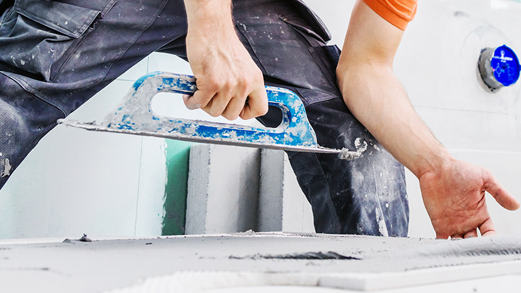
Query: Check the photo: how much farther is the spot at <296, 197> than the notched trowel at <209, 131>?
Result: 0.51 m
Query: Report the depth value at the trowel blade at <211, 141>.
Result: 1.05 m
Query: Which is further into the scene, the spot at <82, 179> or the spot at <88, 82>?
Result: the spot at <82, 179>
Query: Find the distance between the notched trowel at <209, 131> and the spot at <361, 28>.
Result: 0.41 m
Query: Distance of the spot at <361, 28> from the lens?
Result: 1.28 m
